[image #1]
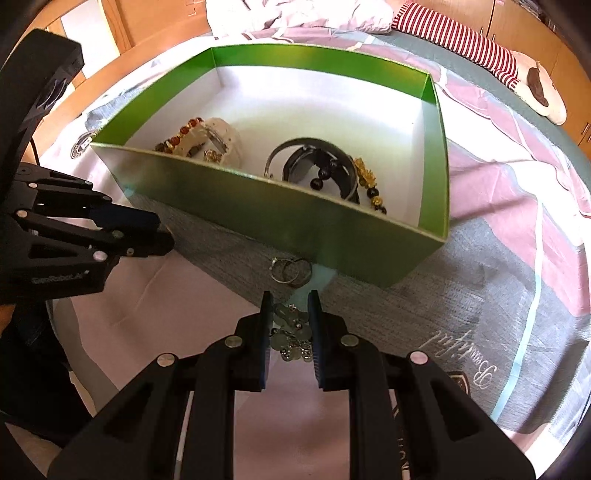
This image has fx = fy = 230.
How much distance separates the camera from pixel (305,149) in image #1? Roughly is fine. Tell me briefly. 15cm.
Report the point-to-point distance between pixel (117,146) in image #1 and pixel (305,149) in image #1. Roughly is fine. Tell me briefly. Looks like 14cm.
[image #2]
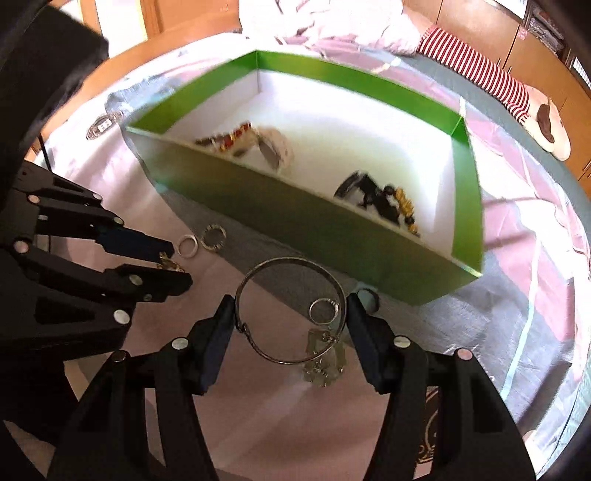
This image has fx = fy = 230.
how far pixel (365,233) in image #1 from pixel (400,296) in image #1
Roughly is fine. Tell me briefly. Looks like 7cm.
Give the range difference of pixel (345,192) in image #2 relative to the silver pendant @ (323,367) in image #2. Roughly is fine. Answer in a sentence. I'd say 3cm.
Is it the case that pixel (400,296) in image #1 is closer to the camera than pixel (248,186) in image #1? no
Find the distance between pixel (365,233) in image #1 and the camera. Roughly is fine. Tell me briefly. 9cm from the camera.
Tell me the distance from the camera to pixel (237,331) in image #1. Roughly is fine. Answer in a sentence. I'd estimate 9cm.
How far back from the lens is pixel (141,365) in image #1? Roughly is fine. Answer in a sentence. It's about 12cm away.
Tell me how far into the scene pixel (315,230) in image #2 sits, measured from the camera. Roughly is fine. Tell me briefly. Roughly 14cm.
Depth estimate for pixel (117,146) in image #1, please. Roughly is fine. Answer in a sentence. That's 12cm.
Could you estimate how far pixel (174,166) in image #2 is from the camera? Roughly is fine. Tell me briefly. 15cm.
